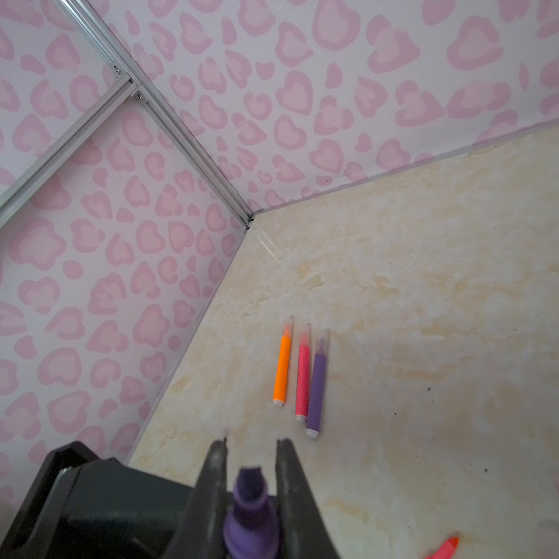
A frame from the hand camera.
**The pen cap at (323, 336) must be brought in line with the gripper. Does it move left or right in the image?**
left

**Is the straight-line distance between the gripper's fingertips and the orange pen at (280, 385) at most 20 cm?**
no

**Is the direct distance between the pen group at (311, 381) and the gripper's fingertips at most 40 cm?**
yes

